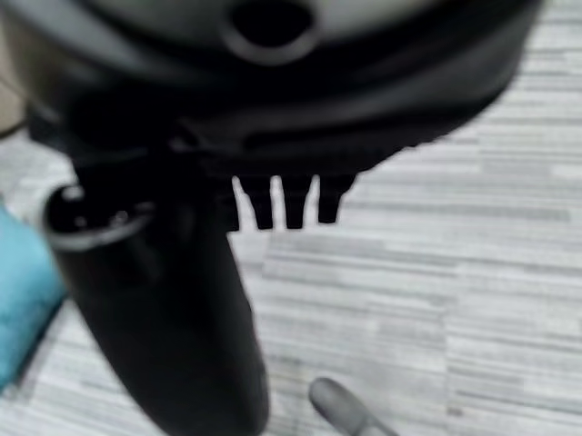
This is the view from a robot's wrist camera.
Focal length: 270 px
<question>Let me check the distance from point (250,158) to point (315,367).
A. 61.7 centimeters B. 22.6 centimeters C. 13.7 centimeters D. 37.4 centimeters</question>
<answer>A</answer>
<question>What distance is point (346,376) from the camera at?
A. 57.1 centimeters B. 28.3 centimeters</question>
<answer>A</answer>
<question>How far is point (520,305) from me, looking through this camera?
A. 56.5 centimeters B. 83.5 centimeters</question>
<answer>A</answer>
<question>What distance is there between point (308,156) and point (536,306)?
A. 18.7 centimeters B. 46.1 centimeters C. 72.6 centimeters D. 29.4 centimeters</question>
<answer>C</answer>
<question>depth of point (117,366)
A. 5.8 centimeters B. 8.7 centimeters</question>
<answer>A</answer>
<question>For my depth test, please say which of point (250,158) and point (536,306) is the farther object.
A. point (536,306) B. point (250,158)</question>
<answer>A</answer>
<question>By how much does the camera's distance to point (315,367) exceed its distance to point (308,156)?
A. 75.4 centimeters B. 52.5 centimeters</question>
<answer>B</answer>
